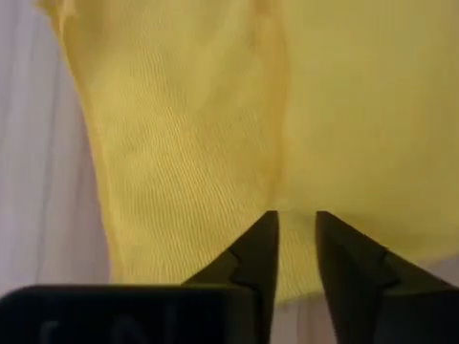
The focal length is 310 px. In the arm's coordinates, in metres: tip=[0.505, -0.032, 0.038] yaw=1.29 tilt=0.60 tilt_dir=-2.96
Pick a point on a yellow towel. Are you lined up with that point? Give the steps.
Yellow towel: at (267, 86)
Going straight down, the gripper lands at: (320, 229)
Error right in the image: about -0.017 m
Error up in the image: about 0.063 m
Image right, in the arm's axes = (cos(yaw), sin(yaw)) = (cos(1.29), sin(1.29)) = (0.277, 0.961)
Image up, in the arm's axes = (-sin(yaw), cos(yaw)) = (-0.961, 0.277)
Move = error right * image right + error up * image up = -0.017 * (0.277, 0.961) + 0.063 * (-0.961, 0.277) = (-0.065, 0.001) m
New position = tip + move = (0.505, -0.032) + (-0.065, 0.001) = (0.440, -0.031) m
Distance to move = sqrt((-0.065)^2 + 0.001^2) = 0.065 m
Lined up (within 0.02 m)? 0.065 >= 0.02, so no
